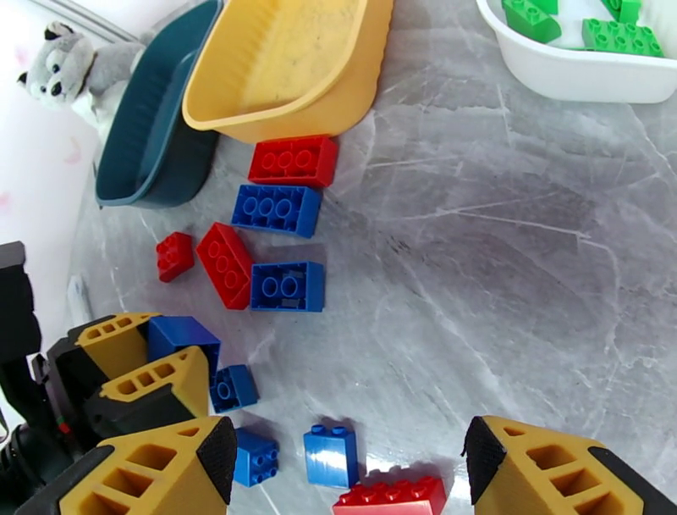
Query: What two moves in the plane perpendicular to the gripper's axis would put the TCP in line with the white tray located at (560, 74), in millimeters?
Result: right 116; up 108
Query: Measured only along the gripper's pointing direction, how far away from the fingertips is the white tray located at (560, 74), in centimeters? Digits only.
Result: 12.3
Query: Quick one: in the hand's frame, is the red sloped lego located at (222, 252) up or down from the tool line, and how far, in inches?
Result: down 1.2
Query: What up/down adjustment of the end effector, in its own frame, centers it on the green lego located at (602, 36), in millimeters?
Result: up 149
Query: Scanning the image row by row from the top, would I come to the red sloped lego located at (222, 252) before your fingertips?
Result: Yes
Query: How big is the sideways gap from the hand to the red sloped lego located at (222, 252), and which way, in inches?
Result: left 3.9
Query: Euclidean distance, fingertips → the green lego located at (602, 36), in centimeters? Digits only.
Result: 27.0
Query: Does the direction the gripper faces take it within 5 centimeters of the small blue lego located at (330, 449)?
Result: No
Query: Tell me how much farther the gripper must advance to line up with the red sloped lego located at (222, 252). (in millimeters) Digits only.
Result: 178
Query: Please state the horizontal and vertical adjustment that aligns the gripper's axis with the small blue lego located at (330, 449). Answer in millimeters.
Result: left 13; down 116
